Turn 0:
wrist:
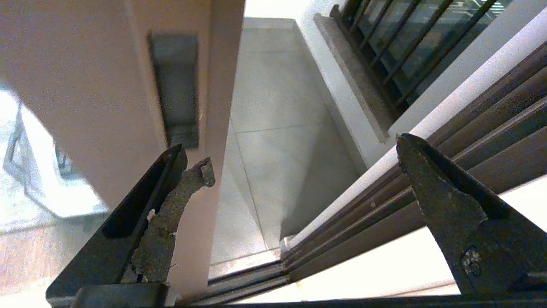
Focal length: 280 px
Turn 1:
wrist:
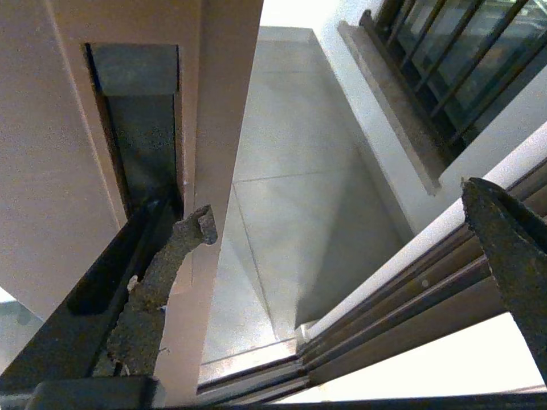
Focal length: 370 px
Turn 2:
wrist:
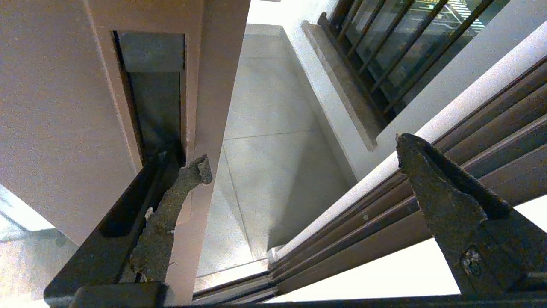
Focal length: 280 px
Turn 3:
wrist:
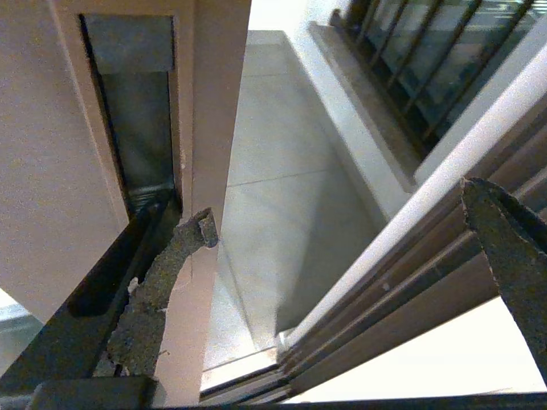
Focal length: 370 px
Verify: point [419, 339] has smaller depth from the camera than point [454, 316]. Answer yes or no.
No

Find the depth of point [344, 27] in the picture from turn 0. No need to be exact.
About 1.6 m

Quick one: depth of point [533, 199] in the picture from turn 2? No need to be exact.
About 0.3 m

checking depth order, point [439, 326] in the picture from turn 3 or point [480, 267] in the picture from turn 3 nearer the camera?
Point [480, 267] in the picture from turn 3

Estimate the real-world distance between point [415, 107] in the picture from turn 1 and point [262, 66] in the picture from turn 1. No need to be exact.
About 0.7 m

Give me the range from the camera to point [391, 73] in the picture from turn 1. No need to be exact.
About 1.5 m

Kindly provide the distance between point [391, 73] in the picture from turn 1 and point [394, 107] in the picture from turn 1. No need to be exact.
About 0.2 m

